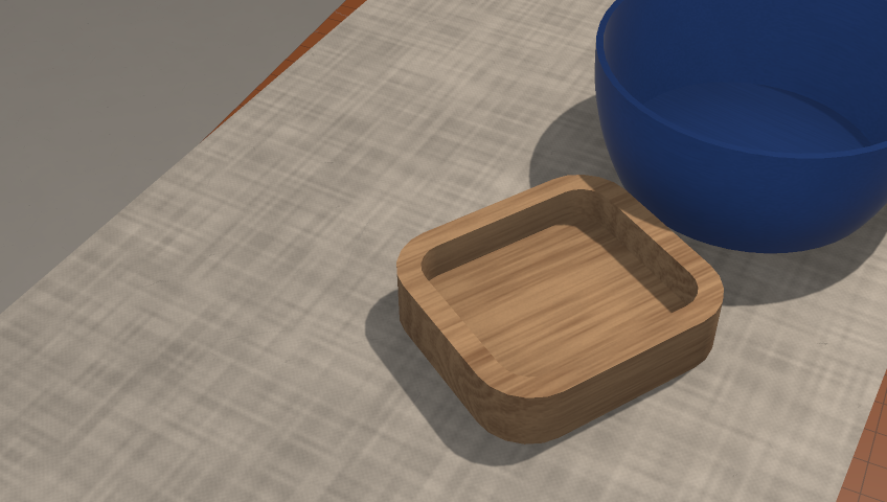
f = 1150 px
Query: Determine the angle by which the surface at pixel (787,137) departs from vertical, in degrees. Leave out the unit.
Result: 90
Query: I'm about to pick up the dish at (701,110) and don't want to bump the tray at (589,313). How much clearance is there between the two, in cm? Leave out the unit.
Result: 0.8
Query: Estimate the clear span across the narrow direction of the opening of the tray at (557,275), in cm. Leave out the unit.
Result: 6.5
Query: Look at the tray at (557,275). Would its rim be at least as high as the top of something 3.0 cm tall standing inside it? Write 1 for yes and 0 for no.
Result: 0
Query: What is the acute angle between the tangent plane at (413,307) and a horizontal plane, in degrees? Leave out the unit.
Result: 89
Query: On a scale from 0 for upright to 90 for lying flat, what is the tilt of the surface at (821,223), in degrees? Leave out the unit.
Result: 16
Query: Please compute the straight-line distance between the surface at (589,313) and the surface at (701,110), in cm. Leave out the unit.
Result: 13.0
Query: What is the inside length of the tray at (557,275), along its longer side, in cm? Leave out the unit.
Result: 7.3
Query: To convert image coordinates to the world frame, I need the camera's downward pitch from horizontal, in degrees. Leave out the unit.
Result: 43
